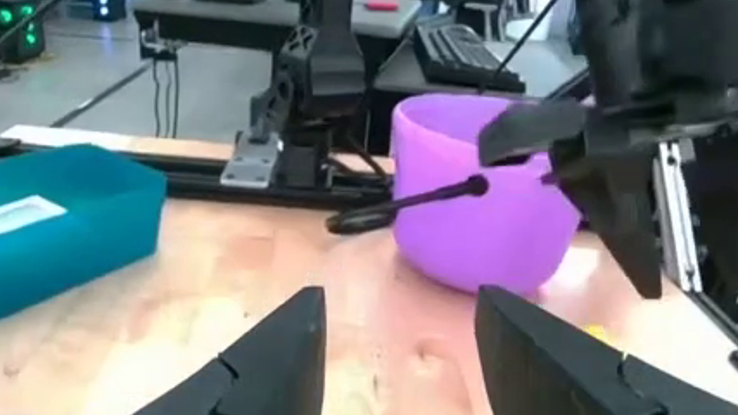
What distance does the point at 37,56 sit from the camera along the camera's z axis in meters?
4.53

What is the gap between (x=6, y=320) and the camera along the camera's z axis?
1.221ft

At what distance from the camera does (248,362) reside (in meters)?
0.07

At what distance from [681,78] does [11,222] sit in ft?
1.45

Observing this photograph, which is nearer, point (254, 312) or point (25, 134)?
point (254, 312)

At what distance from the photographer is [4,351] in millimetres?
345

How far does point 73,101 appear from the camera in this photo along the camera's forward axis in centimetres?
357.6

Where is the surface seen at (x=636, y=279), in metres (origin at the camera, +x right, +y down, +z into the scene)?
(0.124, 0.033, 0.265)

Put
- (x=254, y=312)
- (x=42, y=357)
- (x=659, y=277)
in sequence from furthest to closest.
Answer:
(x=254, y=312), (x=42, y=357), (x=659, y=277)

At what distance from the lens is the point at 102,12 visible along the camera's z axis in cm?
548.3

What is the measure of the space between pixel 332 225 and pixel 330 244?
2.3 centimetres

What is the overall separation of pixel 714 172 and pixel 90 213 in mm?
394

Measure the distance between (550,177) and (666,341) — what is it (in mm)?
244

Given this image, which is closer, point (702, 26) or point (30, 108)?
point (702, 26)

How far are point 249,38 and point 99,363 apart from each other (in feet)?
2.26

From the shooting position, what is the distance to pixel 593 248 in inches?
23.15

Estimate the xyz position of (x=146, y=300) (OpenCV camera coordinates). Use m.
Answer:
(-0.169, 0.070, 0.414)

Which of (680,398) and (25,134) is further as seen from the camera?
(25,134)

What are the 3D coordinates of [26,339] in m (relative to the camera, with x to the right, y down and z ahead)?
(-0.226, 0.087, 0.357)

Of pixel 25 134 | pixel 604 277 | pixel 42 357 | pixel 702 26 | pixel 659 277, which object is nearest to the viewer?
pixel 702 26

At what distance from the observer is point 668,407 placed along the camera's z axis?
0.203 ft

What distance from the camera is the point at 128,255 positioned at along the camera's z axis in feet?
1.48

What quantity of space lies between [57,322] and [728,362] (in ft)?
1.61
